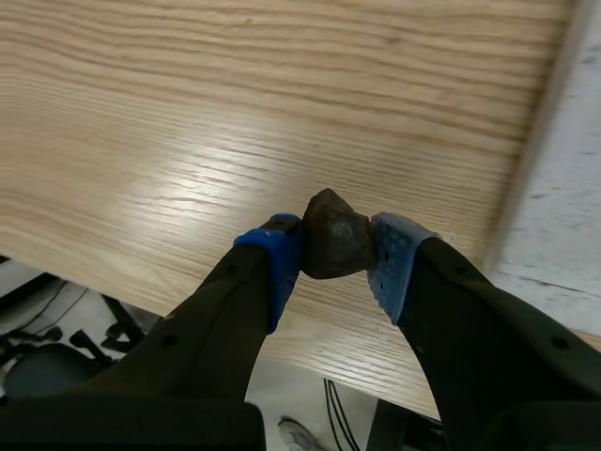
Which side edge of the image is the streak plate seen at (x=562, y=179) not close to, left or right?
Left.
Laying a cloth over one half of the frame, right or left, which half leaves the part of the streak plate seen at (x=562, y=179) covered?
Right.
